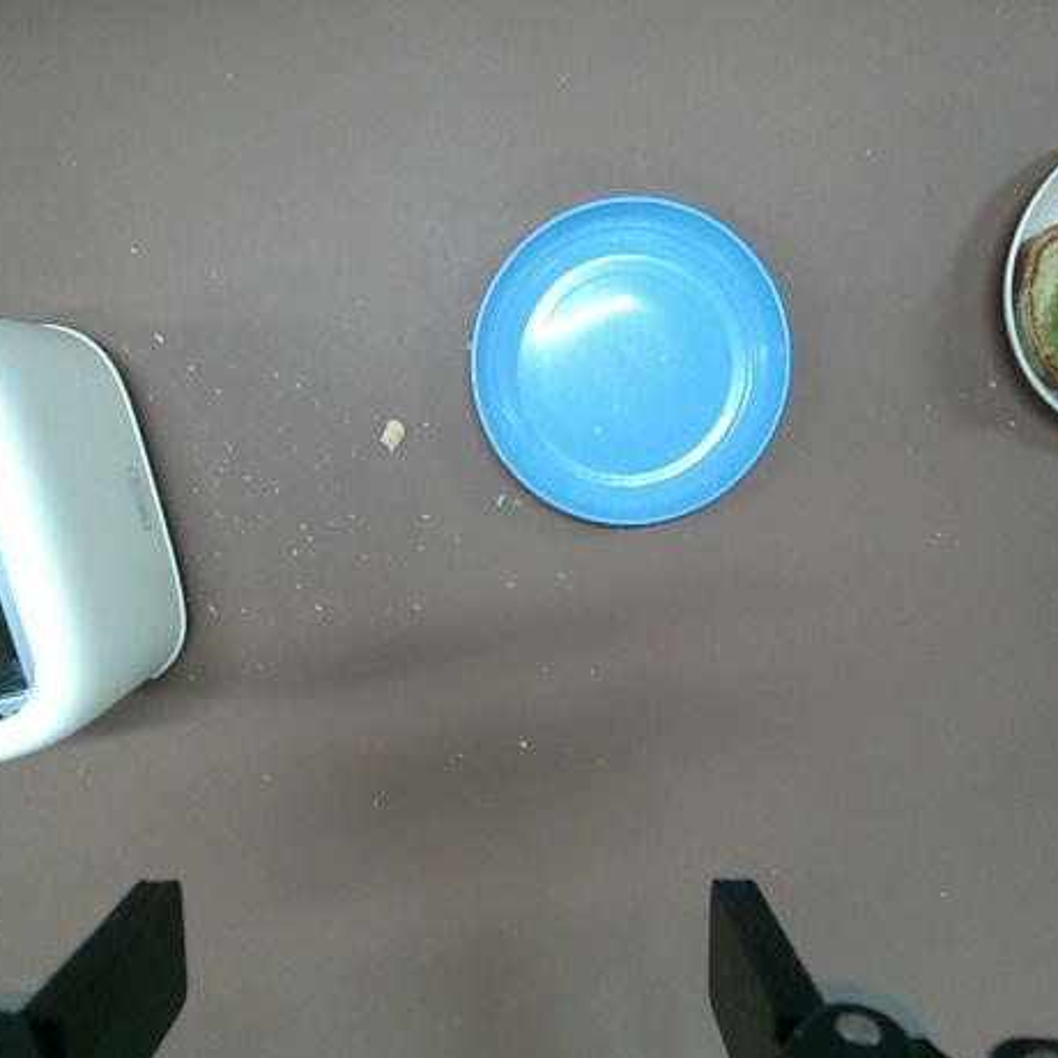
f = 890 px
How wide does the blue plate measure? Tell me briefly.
That'd be about 199 millimeters.

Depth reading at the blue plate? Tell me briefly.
Depth: 561 millimeters.

